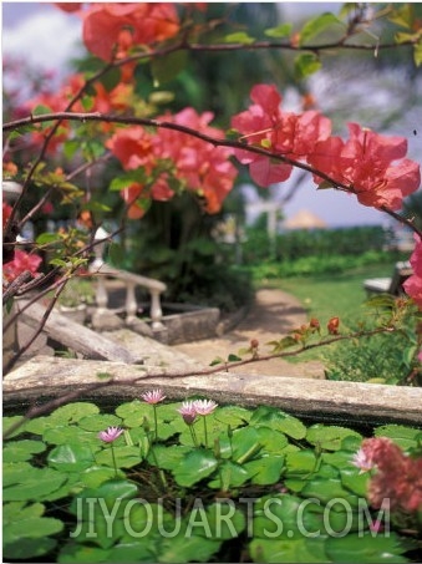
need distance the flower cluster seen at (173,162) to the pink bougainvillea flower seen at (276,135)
roughly 323mm
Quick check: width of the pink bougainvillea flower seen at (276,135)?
Around 67mm, I'd say.
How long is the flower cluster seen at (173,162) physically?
148mm.
